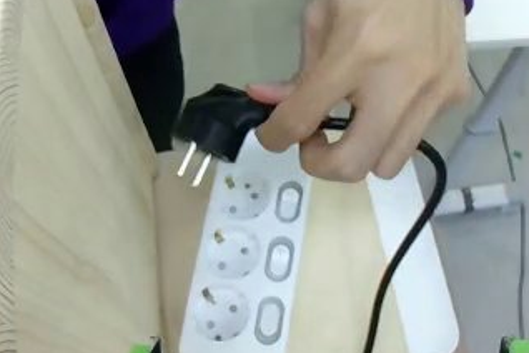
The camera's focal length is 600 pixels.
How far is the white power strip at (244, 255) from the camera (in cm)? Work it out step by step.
True size ~ 6.7 cm
Endpoints: (198, 247), (297, 264)
Size in pixels = sqrt((297 - 198)**2 + (264 - 247)**2) = 100 px
Distance from the camera = focal length * true size / size in pixels = 600 * 6.7 / 100 = 40.2 cm
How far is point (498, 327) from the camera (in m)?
1.353
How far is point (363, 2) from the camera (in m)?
0.269
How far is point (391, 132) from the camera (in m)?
0.274
